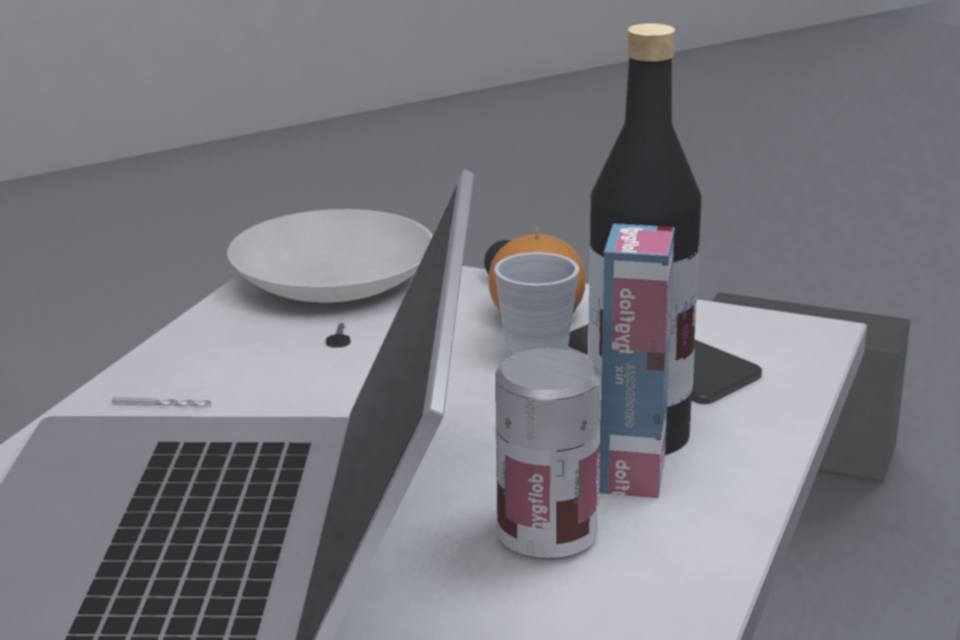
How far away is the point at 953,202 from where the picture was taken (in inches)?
143.23

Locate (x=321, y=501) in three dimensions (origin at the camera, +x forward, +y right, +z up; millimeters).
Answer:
(995, -106, -122)

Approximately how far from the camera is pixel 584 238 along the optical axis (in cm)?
346.2

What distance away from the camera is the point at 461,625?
88.8 cm

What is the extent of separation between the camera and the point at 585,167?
154.29 inches

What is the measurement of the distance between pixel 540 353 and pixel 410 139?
326.7 cm

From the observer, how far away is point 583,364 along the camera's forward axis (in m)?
0.929

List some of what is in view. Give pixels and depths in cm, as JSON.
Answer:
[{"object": "cup", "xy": [536, 304], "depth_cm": 114.9}, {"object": "can", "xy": [547, 452], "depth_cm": 91.2}]

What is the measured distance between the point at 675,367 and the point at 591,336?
0.207 ft

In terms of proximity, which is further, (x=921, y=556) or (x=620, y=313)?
(x=921, y=556)

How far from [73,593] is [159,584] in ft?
0.169

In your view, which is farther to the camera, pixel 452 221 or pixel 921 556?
pixel 921 556

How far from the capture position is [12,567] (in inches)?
36.62

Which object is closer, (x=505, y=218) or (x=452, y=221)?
(x=452, y=221)

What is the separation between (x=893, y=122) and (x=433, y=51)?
136.0cm

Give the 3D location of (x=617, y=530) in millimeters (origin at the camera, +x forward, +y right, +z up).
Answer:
(979, 91, -139)

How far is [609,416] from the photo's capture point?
3.262ft

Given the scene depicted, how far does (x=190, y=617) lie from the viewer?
878 millimetres
